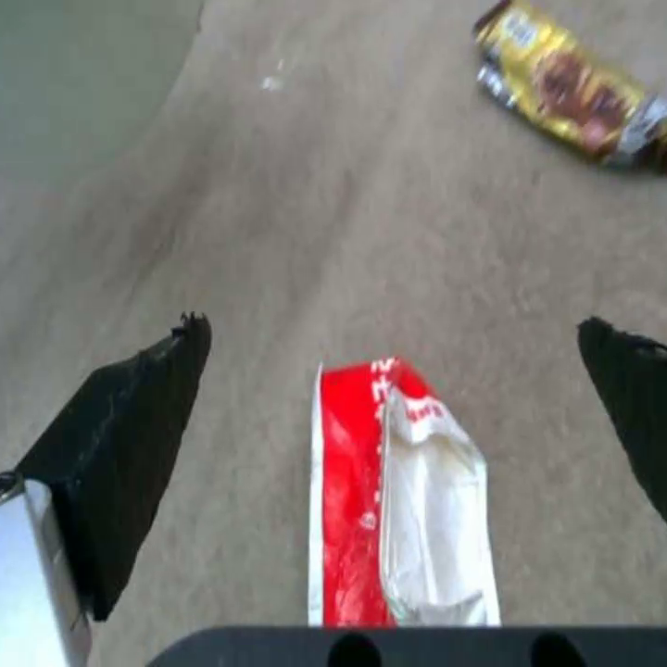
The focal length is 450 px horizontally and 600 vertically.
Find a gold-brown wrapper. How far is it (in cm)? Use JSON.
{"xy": [586, 93], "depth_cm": 35.6}
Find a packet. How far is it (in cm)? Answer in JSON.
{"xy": [396, 500], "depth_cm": 22.5}
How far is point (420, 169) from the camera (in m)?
0.378
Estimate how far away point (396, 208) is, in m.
0.365
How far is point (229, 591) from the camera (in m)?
0.260
